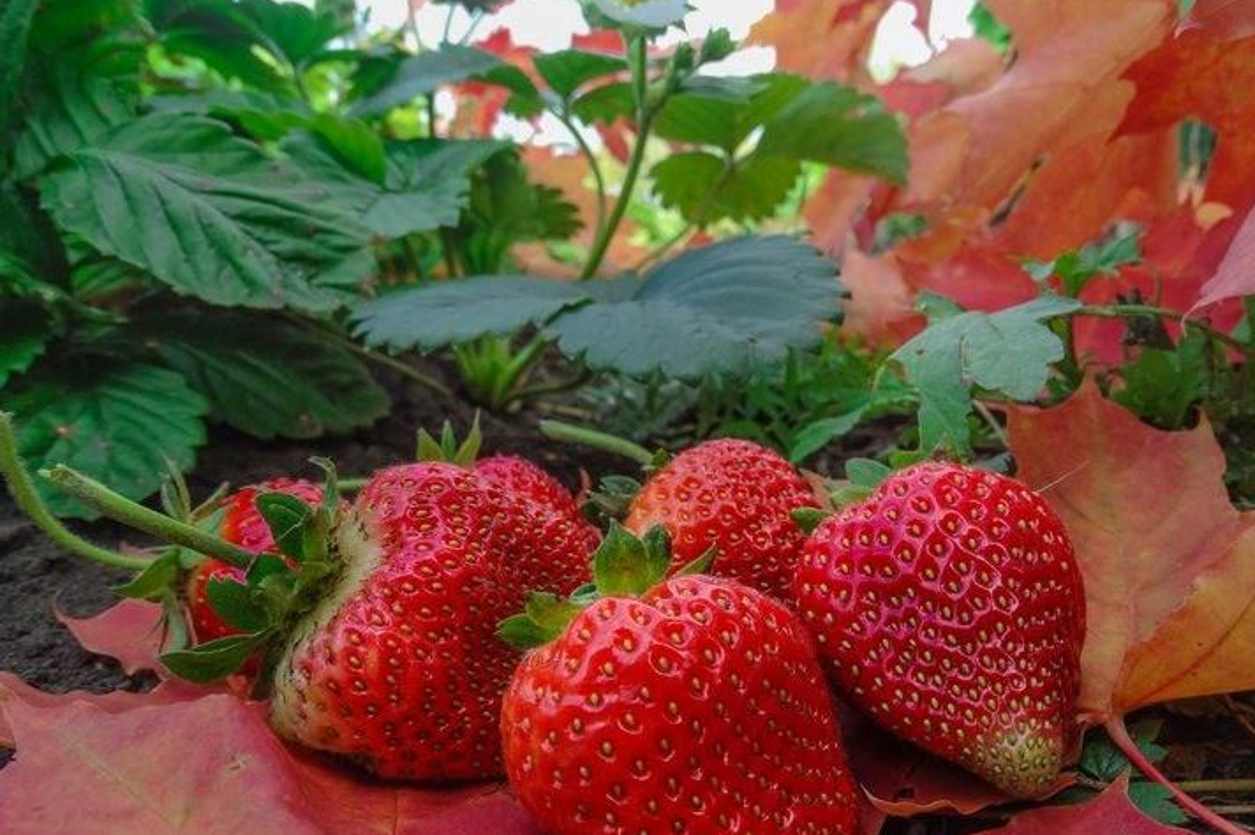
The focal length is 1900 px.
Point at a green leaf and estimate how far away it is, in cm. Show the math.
Pixel: (635, 310)
Edge pixels: (356, 325), (839, 300)
Size in the image = √((839 - 356)² + (325 - 300)²) = 484 px
Physical size ≈ 8.1 cm
Depth = focal length · physical size / size in the image = 1900 · 8.1 / 484 = 31.8 cm
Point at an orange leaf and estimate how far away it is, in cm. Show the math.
Pixel: (1125, 518)
Edge pixels: (1090, 384), (1107, 712)
Size in the image = √((1107 - 1090)² + (712 - 384)²) = 328 px
Physical size ≈ 4.4 cm
Depth = focal length · physical size / size in the image = 1900 · 4.4 / 328 = 25.5 cm
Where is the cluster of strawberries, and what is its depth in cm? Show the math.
Pixel: (681, 657)
Edge pixels: (194, 629), (1076, 665)
Size in the image = √((1076 - 194)² + (665 - 629)²) = 883 px
Physical size ≈ 10.6 cm
Depth = focal length · physical size / size in the image = 1900 · 10.6 / 883 = 22.8 cm
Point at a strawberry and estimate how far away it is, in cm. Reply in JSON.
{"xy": [681, 749], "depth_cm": 21.1}
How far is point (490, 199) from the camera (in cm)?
42.0
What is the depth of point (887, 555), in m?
0.229
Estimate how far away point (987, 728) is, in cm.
22.2
